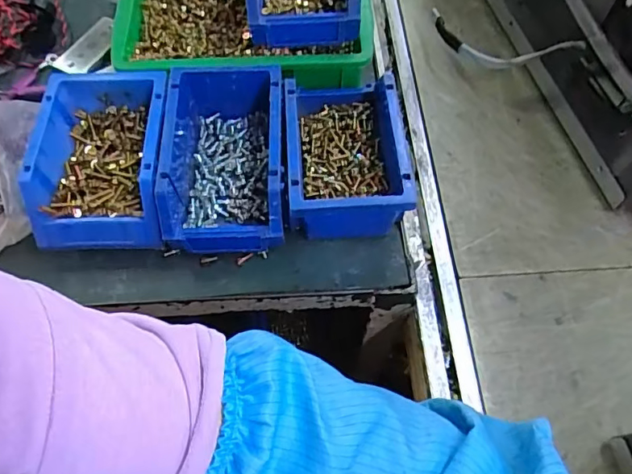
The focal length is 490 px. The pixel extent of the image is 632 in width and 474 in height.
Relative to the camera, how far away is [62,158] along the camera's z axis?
44.8 centimetres

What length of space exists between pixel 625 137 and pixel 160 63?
1.575 ft

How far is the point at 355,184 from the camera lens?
45.5 cm

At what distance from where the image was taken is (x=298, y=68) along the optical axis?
46.8 centimetres

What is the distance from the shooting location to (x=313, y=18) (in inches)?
17.70

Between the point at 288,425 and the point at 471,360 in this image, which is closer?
the point at 288,425

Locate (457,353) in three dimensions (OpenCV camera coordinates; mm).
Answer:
(123, 101, 427)

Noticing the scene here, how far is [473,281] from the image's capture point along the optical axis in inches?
17.90

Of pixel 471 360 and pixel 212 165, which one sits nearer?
pixel 471 360

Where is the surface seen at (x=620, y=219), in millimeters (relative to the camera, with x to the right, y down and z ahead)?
(298, -17, 481)

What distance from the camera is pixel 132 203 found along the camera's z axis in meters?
0.429

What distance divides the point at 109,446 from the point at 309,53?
0.395 metres

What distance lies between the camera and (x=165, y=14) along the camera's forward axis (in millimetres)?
533

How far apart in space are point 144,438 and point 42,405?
4.5 centimetres

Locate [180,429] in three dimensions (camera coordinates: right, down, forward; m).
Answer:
(-0.061, 0.086, 0.220)

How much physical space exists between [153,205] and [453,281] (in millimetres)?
274

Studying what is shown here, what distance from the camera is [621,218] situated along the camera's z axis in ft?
1.580

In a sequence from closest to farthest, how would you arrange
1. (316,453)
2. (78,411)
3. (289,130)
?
(78,411) → (316,453) → (289,130)

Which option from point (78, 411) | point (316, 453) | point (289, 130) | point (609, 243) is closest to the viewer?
point (78, 411)

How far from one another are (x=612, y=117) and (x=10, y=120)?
60.0 centimetres

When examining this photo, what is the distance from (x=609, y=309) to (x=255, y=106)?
384 millimetres

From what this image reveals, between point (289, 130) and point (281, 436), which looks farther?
point (289, 130)

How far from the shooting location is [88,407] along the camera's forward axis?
196 millimetres
